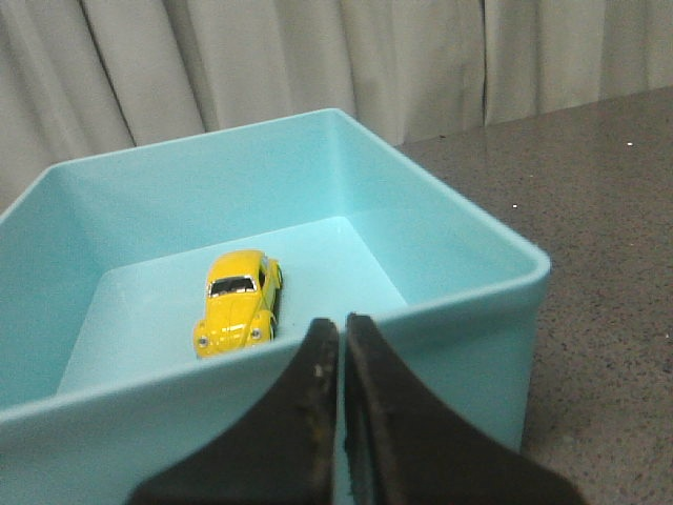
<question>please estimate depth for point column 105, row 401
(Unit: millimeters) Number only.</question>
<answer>147</answer>
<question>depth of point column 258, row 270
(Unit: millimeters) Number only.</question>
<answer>340</answer>
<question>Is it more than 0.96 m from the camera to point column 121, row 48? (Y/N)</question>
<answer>N</answer>
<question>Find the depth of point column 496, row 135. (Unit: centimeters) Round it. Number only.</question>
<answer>65</answer>
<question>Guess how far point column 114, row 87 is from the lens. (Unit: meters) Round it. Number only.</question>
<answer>0.58</answer>
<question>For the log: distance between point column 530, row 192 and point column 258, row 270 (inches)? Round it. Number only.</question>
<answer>11</answer>
